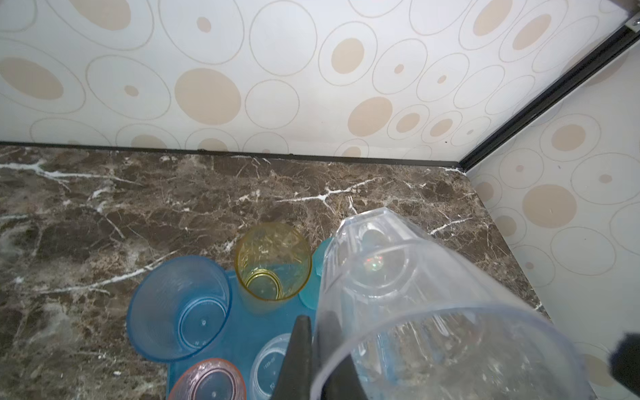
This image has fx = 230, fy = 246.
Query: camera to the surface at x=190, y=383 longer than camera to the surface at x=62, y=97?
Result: no
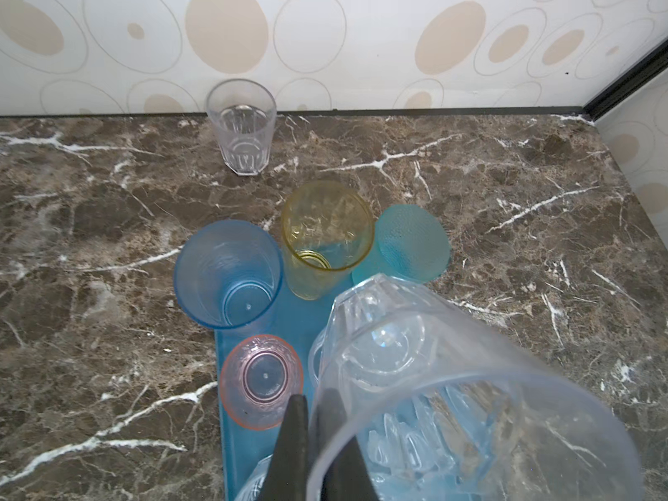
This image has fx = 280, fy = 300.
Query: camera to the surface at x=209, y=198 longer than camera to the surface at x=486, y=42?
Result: no
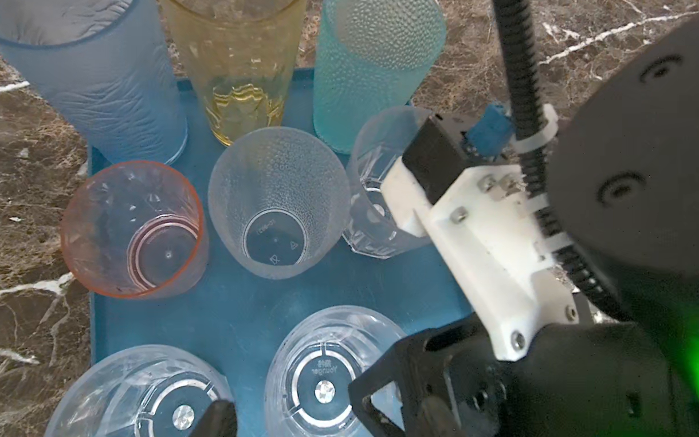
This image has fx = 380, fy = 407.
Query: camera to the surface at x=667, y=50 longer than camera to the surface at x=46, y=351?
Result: no
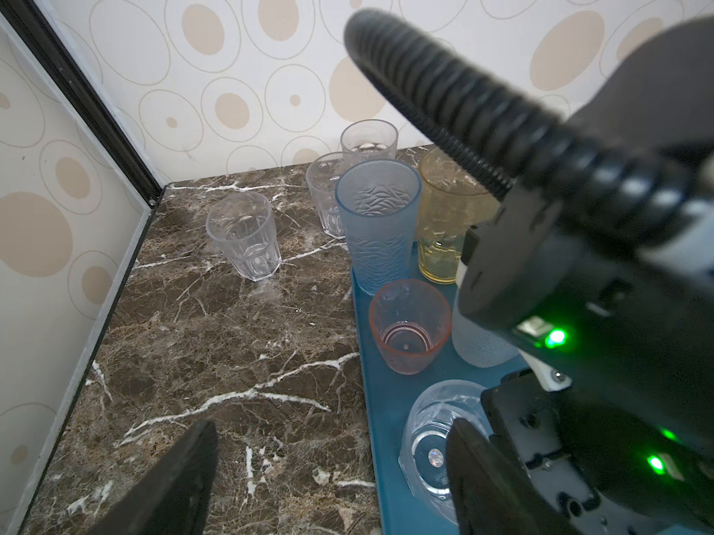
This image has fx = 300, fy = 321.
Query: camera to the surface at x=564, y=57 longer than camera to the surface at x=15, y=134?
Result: yes
